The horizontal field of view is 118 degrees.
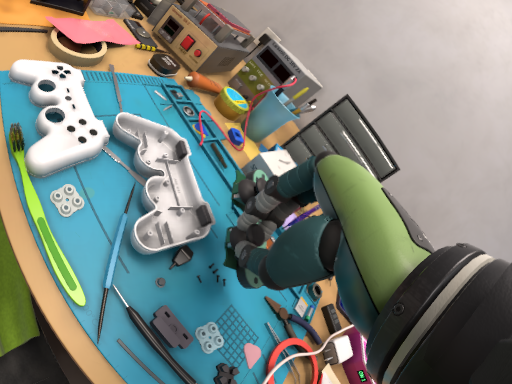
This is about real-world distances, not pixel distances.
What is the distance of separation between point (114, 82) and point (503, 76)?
3.563ft

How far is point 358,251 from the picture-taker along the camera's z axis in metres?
0.079

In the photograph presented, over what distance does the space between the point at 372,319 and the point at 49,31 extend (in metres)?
0.463

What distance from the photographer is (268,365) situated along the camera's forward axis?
8.29 inches

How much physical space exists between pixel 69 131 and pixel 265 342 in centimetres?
30.0

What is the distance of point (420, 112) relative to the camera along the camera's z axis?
663 millimetres

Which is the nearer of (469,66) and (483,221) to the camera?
(469,66)

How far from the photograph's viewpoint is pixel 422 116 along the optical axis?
0.663 m

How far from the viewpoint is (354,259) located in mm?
79

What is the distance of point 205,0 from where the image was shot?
2.865 ft

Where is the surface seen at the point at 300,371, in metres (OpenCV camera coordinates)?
(0.055, 0.220, 0.246)

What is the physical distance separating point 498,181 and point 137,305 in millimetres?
1037

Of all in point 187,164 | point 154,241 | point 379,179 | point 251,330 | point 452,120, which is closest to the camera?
point 154,241

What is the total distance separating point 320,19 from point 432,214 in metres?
0.799

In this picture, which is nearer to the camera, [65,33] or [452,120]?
[65,33]

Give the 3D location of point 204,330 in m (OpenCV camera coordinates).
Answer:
(-0.045, 0.122, 0.192)

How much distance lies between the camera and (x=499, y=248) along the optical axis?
604 millimetres

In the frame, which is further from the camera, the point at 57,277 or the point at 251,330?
the point at 251,330

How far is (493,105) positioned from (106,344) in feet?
3.508

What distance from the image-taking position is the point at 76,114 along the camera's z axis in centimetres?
19.0

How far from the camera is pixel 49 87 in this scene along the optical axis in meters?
0.190

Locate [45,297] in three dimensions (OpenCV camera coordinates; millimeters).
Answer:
(-145, 73, 116)

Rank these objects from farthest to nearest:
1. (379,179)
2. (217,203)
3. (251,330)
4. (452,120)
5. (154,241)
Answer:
(452,120) > (379,179) > (217,203) > (251,330) > (154,241)
